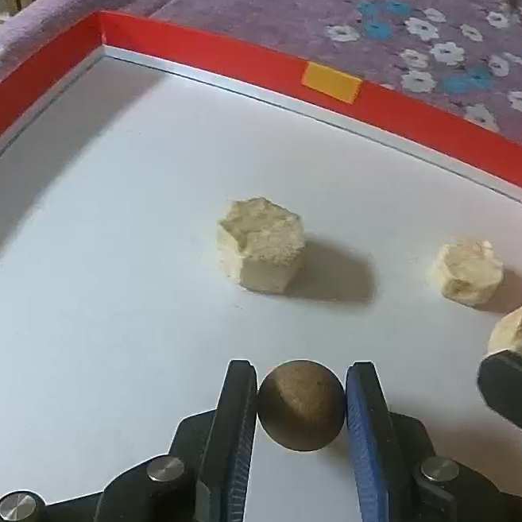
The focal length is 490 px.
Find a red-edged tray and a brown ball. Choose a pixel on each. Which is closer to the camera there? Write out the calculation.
Red-edged tray: at (177, 41), depth ≈ 21.5 cm
Brown ball: at (300, 404), depth ≈ 11.2 cm
Compare the depths: 11.2 < 21.5
Closer to the camera: brown ball
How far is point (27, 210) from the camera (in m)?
0.168
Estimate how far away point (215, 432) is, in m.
0.091
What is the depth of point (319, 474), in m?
0.136
